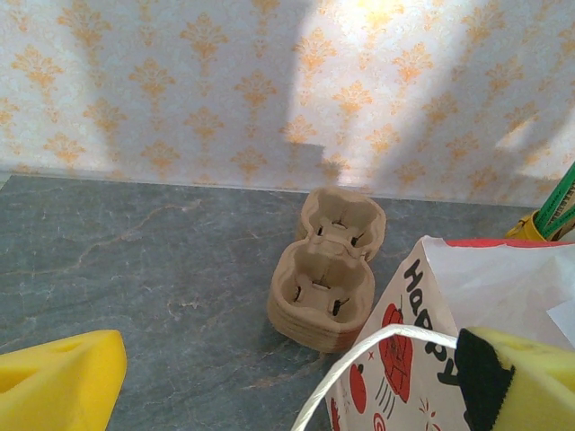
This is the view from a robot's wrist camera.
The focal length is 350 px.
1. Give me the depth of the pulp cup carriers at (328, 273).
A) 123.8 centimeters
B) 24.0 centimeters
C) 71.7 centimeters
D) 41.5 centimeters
D
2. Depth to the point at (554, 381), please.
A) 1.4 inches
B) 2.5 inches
B
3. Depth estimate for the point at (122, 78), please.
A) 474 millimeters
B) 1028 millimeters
A
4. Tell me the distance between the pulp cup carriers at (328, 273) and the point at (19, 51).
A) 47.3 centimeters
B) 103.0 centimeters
A
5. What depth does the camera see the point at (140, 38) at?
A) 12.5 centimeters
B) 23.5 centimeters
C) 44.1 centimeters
C
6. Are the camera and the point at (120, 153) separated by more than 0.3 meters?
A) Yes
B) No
A
